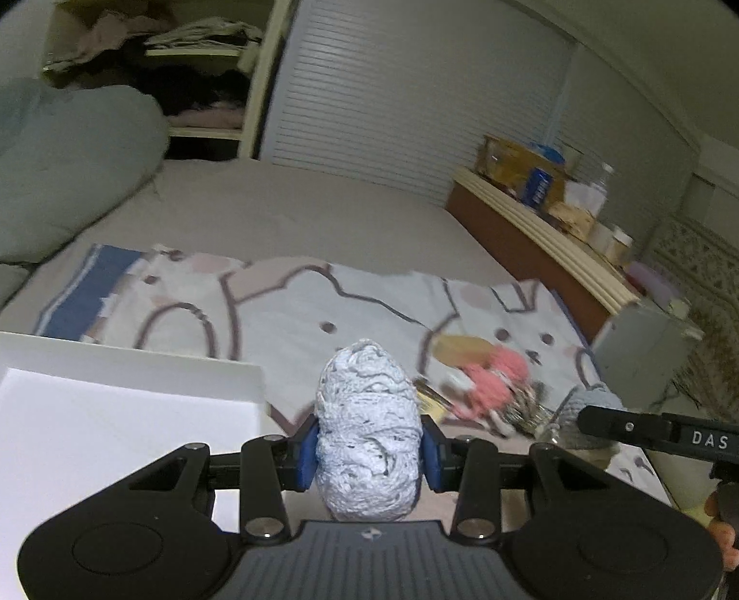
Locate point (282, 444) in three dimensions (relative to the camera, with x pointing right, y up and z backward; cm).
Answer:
(-2.8, -4.5, -10.4)

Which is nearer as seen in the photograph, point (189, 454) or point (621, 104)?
point (189, 454)

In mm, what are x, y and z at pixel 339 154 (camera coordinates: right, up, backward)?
(-94, 457, -1061)

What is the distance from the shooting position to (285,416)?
32.4 cm

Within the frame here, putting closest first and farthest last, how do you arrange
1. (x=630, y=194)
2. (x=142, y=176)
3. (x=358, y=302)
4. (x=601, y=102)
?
(x=358, y=302) → (x=142, y=176) → (x=601, y=102) → (x=630, y=194)

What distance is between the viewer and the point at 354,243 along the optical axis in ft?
2.293

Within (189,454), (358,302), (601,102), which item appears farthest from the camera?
(601,102)

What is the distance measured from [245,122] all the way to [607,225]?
3.271ft

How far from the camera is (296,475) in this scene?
98mm

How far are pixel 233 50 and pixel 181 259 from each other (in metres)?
0.725

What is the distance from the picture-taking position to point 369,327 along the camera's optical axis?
470 mm

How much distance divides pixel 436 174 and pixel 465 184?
0.142 meters

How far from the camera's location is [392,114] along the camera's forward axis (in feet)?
3.327

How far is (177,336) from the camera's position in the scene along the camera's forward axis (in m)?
0.370

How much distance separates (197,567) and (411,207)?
1.032m

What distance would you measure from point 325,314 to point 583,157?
1229mm

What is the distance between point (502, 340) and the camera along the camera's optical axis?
51.0cm

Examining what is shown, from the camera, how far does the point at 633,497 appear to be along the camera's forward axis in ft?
0.175

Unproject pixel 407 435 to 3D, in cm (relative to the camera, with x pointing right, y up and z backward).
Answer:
(1.3, -4.7, -11.9)

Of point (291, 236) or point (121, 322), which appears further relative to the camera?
point (291, 236)

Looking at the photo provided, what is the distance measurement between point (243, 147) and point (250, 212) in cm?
39.2

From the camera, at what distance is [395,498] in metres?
0.107
